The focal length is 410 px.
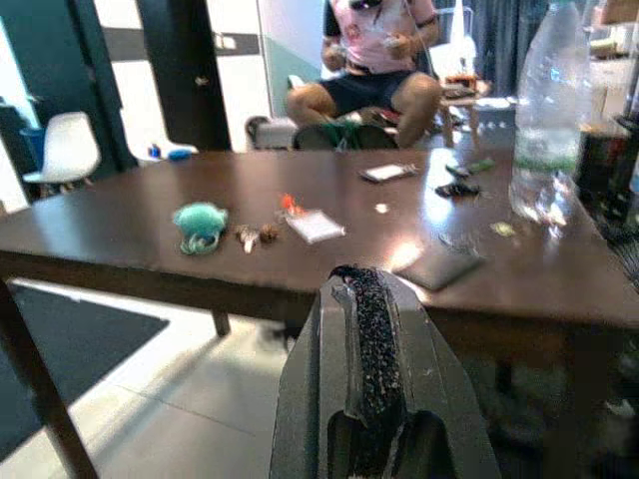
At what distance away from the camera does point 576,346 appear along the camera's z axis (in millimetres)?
369

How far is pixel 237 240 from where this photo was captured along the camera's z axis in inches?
22.67

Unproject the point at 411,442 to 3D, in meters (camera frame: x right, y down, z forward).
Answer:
(0.015, 0.035, 0.068)

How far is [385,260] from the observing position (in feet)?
1.57

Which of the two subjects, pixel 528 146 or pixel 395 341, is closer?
pixel 395 341

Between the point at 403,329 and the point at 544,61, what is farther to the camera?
the point at 544,61

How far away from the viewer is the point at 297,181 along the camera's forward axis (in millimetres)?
833

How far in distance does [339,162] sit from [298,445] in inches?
35.06

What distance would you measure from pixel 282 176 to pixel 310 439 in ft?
2.74

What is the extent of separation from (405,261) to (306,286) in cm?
12.1

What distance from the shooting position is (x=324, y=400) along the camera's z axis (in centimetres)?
6.9

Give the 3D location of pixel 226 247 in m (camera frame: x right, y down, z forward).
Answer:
(-0.135, 0.016, 0.559)

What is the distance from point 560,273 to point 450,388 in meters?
0.42

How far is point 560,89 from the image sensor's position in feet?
1.45

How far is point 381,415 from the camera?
0.07 metres

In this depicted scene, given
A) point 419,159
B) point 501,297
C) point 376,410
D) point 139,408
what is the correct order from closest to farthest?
point 376,410, point 501,297, point 419,159, point 139,408

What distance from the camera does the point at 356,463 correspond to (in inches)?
2.71

